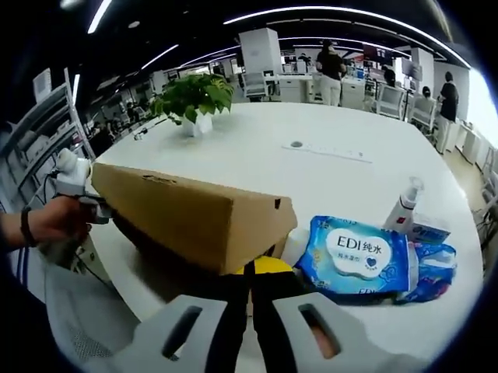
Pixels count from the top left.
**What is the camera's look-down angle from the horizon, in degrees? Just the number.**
40

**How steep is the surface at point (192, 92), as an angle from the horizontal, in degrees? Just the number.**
90

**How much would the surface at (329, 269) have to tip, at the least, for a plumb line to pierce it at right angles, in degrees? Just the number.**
10

